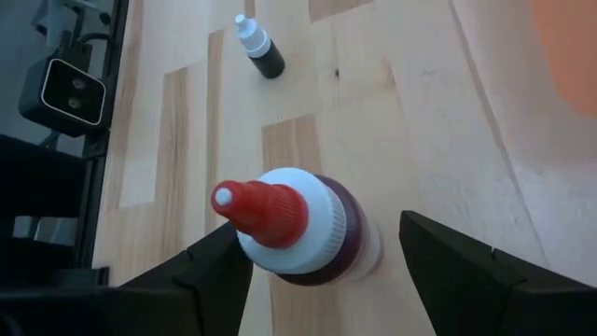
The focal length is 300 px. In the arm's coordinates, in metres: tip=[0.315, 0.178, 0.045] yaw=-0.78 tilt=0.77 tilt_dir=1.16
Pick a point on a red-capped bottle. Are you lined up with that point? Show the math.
Red-capped bottle: at (297, 232)
Where the gripper would land, going straight down: (328, 222)
Error right in the image ≈ -0.001 m
Error up in the image ≈ -0.008 m
Image right, in the arm's axes = (cos(yaw), sin(yaw)) = (cos(-0.78), sin(-0.78)) = (0.711, -0.703)
Image up, in the arm's axes = (-sin(yaw), cos(yaw)) = (0.703, 0.711)
Move = error right * image right + error up * image up = -0.001 * (0.711, -0.703) + (-0.008) * (0.703, 0.711) = (-0.006, -0.005) m
New position = tip + move = (0.315, 0.178) + (-0.006, -0.005) = (0.309, 0.173) m
Length of the move = sqrt((-0.006)^2 + (-0.005)^2) = 0.008 m
Lined up (within 0.02 m)? 0.008 < 0.02, so yes
